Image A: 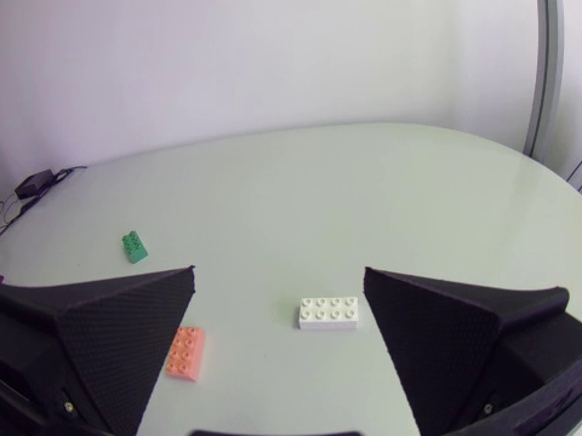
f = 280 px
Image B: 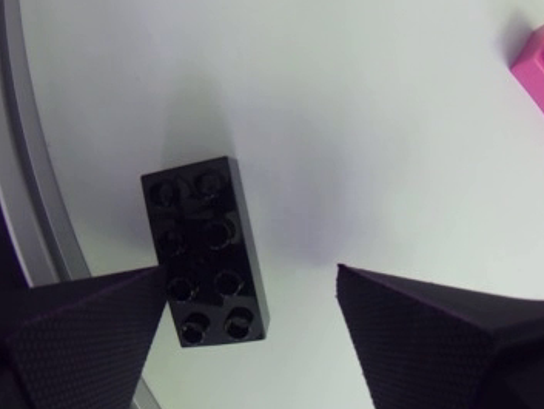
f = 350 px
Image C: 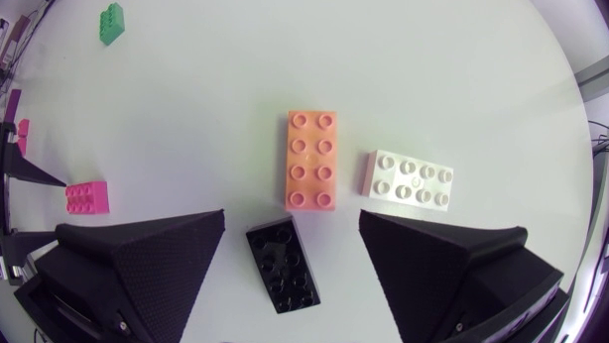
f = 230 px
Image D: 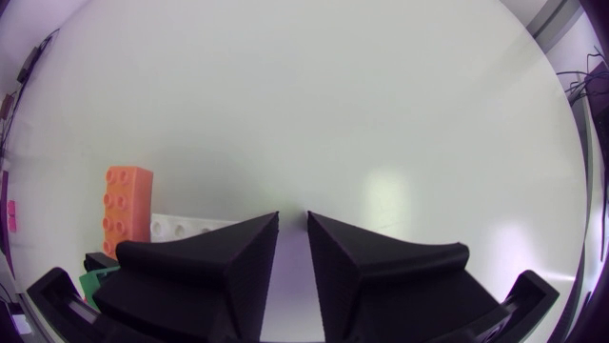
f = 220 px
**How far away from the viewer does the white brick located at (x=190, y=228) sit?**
I'd say 10 cm.

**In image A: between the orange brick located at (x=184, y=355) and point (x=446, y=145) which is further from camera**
Point (x=446, y=145) sits farther back.

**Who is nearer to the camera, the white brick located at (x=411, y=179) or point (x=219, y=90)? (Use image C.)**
The white brick located at (x=411, y=179), it seems.

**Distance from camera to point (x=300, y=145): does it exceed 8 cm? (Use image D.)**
Yep

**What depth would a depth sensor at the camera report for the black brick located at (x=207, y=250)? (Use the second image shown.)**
Around 11 cm.

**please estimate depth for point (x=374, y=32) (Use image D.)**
Looks like 14 cm.

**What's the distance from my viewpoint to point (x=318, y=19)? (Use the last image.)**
Roughly 15 cm from the viewpoint.

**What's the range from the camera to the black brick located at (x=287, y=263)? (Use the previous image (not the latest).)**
Roughly 13 cm.

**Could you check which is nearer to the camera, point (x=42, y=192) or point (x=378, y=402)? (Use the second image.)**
Closer: point (x=378, y=402)

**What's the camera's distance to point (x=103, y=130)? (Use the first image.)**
Looks like 76 cm.

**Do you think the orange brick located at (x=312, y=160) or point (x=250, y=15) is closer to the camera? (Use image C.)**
It looks like the orange brick located at (x=312, y=160) is nearer.

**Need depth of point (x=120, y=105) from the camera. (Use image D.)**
Around 14 cm.

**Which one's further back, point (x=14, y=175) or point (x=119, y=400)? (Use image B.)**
Point (x=14, y=175), I'd say.

